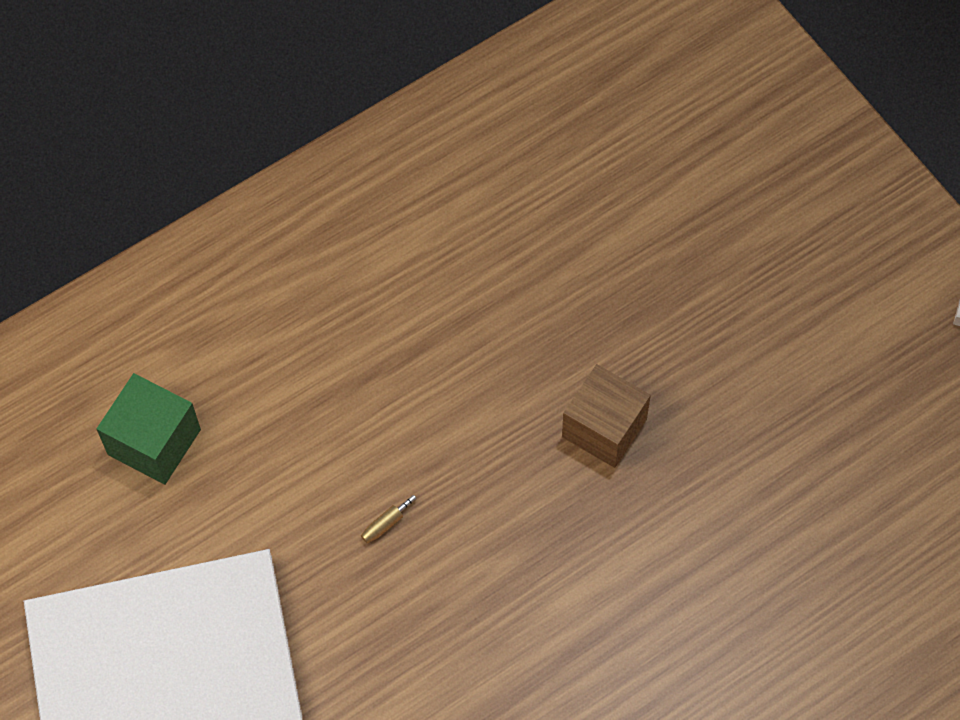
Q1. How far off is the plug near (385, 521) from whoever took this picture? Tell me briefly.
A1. Depth: 131 cm.

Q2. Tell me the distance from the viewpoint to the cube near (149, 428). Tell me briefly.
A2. It's roughly 130 cm from the lens.

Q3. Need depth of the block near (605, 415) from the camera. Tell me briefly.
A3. Close to 130 cm.

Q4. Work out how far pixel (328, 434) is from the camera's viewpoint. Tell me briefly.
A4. It's about 134 cm away.

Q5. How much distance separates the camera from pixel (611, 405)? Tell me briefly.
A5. Estimated at 131 cm.

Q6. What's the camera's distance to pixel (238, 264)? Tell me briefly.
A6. Close to 139 cm.

